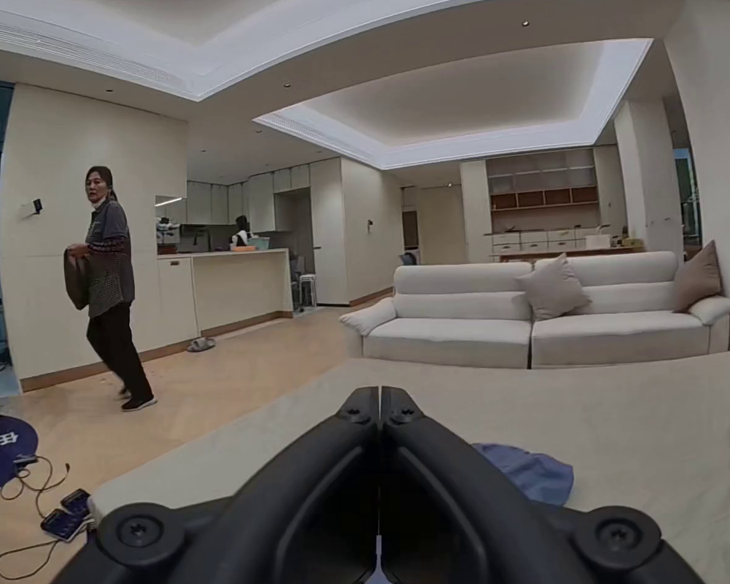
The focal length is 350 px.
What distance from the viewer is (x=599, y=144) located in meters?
4.601

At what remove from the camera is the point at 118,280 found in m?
1.725

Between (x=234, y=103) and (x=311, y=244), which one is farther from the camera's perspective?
(x=311, y=244)

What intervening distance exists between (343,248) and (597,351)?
4.134 meters

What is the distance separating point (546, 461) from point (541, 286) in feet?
6.490

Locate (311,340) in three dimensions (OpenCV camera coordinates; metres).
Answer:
(-0.567, 0.521, 3.670)

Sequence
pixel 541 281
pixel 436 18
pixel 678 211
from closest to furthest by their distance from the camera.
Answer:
1. pixel 436 18
2. pixel 541 281
3. pixel 678 211

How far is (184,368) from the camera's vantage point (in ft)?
9.115

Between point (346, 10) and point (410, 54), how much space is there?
0.586 m

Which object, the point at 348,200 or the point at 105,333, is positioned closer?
the point at 105,333

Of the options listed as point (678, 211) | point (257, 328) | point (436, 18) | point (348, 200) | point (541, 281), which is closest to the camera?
point (436, 18)

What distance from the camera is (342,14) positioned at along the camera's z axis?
1.880 metres

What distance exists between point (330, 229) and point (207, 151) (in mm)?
2230

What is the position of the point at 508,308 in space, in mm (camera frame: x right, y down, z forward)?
(1064, 141, 2477)

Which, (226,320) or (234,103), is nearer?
(234,103)

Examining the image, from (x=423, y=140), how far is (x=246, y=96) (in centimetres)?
347.0

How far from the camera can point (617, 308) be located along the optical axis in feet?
6.709

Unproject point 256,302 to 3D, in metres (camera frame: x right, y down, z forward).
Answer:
(-1.418, 0.160, 4.456)

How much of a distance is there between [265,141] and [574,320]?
399.4 cm

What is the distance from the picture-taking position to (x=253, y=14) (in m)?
1.897

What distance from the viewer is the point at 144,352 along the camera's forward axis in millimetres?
2836

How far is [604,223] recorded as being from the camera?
4874 mm

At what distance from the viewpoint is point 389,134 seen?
5.042 meters
